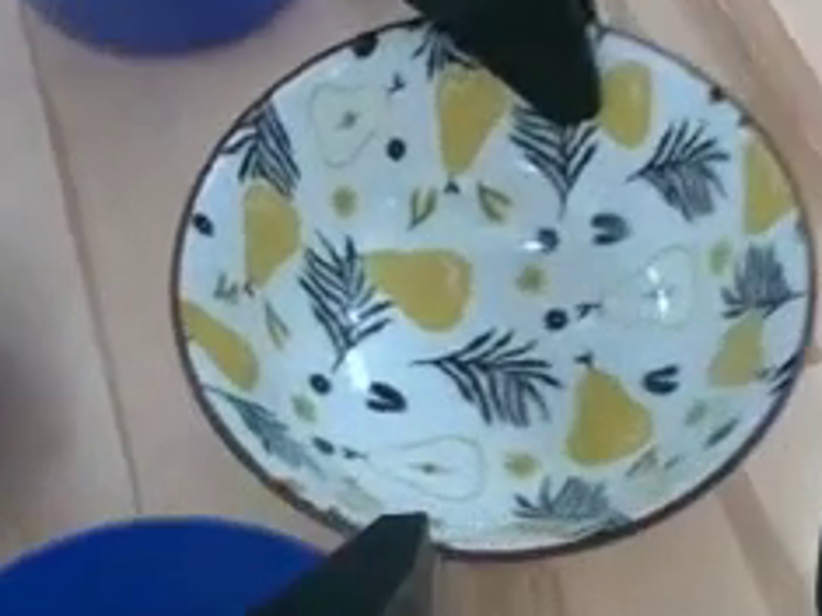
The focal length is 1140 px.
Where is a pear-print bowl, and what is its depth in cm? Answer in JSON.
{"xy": [498, 292], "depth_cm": 26.3}
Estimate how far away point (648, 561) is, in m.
0.273
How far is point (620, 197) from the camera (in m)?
0.254
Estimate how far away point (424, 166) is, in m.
0.259
